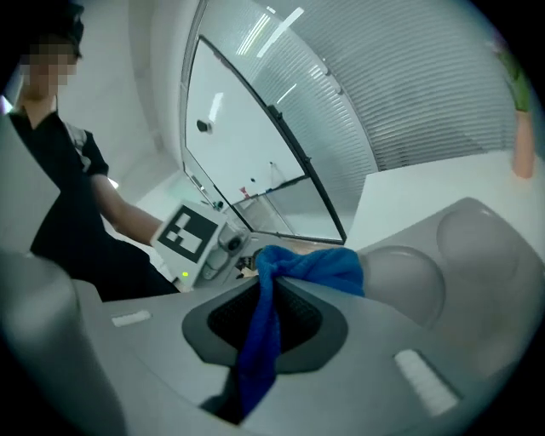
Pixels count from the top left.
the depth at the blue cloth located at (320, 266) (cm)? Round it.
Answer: 10 cm
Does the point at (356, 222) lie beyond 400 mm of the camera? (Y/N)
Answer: N
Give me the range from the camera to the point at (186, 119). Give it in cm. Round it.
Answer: 79 cm
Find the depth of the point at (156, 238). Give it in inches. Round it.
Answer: 4 in
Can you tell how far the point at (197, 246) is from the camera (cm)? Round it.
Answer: 13 cm
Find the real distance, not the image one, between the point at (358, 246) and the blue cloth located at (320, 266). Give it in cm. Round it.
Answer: 17 cm
